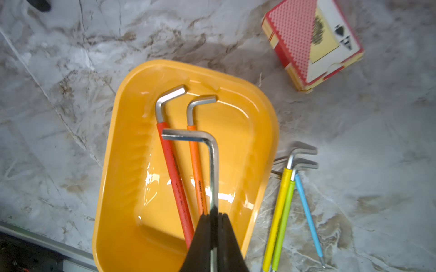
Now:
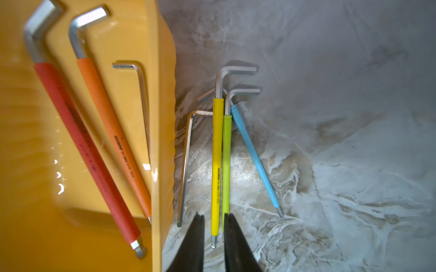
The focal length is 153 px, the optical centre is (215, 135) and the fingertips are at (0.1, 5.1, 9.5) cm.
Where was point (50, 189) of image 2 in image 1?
[134, 208]
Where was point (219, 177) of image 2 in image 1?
[279, 225]
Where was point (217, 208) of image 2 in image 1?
[272, 249]
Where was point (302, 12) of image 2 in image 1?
[354, 119]
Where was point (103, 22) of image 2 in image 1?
[209, 103]
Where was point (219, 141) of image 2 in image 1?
[283, 198]
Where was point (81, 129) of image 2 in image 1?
[177, 172]
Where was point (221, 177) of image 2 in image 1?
[280, 225]
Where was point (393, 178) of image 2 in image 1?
[418, 249]
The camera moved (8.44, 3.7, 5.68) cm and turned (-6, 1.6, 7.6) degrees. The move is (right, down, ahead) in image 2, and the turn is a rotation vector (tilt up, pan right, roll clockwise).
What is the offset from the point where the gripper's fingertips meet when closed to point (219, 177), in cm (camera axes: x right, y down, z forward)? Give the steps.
In image 1: (279, 225)
Lens distortion: small
Without the rotation = (279, 225) rotated by (6, -1.6, -7.6) degrees = (281, 196)
Shift in x = 281 - 219 = 62 px
Pixels from centre = 281 - 215 = 66 px
Depth = (focal length * move right - pixels from centre * move ahead) / shift = (153 * 8.44 - 66 * 5.68) / 62 = (1291.32 - 374.88) / 62 = 916.44 / 62 = 14.8 cm
Right of the camera ~ 0.4 cm
Down from the camera ~ 3.8 cm
Offset = (right, down, depth) - fingertips = (0.4, 3.8, 14.8) - (0.1, 5.1, 9.5) = (0.3, -1.3, 5.3) cm
Would the fingertips close on that exact spot? no
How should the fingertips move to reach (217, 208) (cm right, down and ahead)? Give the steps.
In image 1: (272, 249)
Lens distortion: small
Without the rotation = (272, 249) rotated by (6, -1.6, -7.6) degrees = (276, 217)
Shift in x = 276 - 217 = 59 px
Pixels from centre = 276 - 215 = 61 px
Depth = (focal length * move right - pixels from centre * move ahead) / shift = (153 * 8.44 - 61 * 5.68) / 59 = (1291.32 - 346.48) / 59 = 944.84 / 59 = 16.0 cm
Right of the camera ~ 0.3 cm
Down from the camera ~ 7.1 cm
Offset = (right, down, depth) - fingertips = (0.3, 7.1, 16.0) - (0.1, 5.1, 9.5) = (0.2, 2.0, 6.5) cm
Would the fingertips close on that exact spot? no
